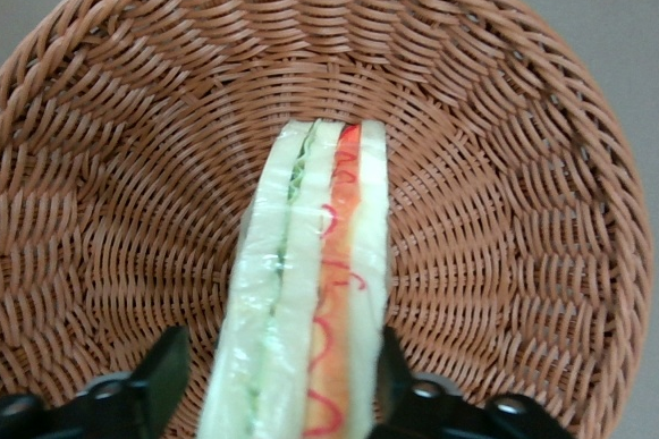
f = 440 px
What left-right shift would put the TCP in line with the basket at (120,152)?
1) 0.085 meters to the left
2) 0.085 meters to the right
=> 1
How far from the tips of my gripper is the sandwich at (280,364)?
1) 0.181 meters
2) 0.042 meters
3) 0.088 meters
4) 0.373 meters
=> 2
Which way, up or down in its own camera frame, should the end effector shift to point directly at the basket at (120,152)?
1) up
2) down
=> 1
How far forward must the end effector still travel before its fingertips draw even with the basket at (120,152)?
1) 0.214 meters
2) 0.068 meters
3) 0.121 meters
4) 0.038 meters
=> 2
